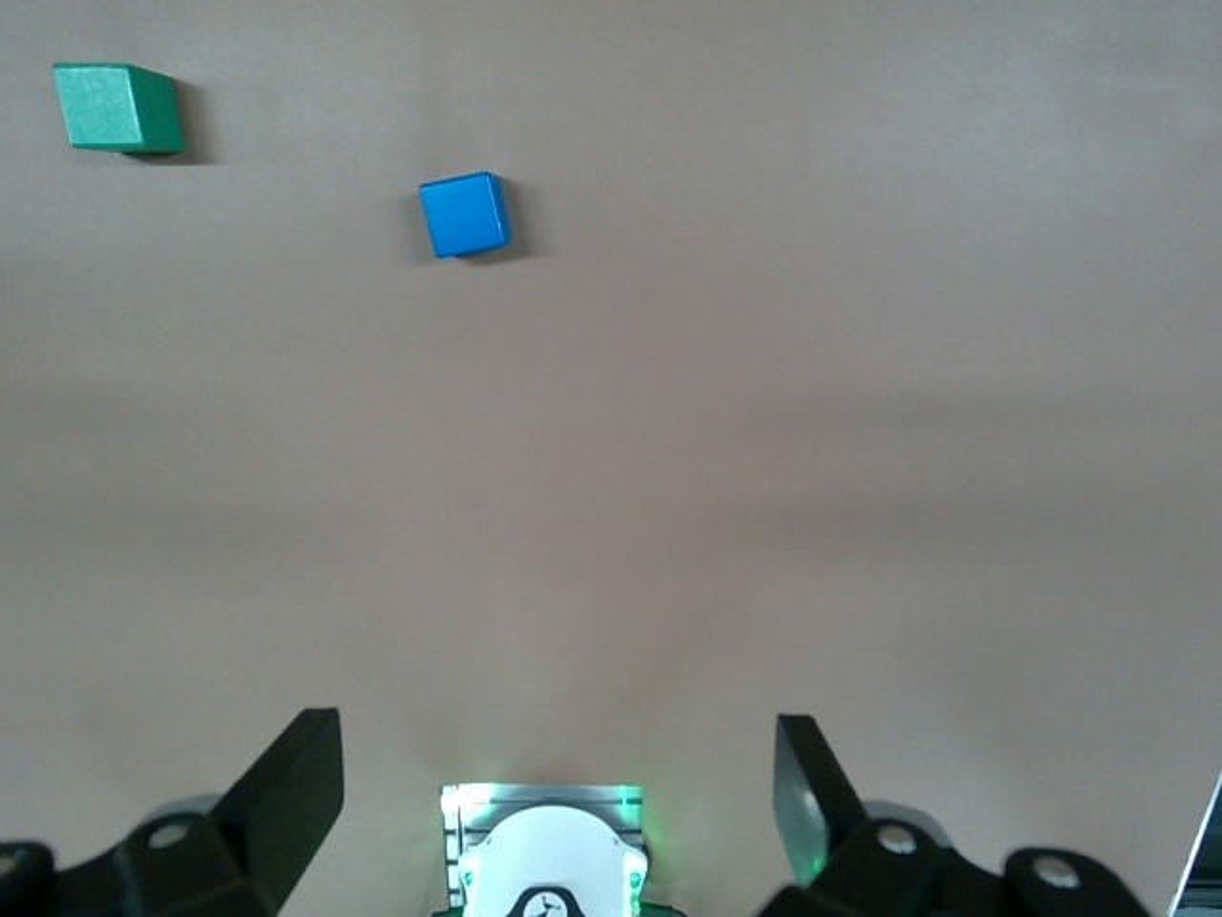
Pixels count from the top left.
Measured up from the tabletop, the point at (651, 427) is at 0 centimetres.
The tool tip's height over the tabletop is 44 centimetres.
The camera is 58 centimetres above the tabletop.
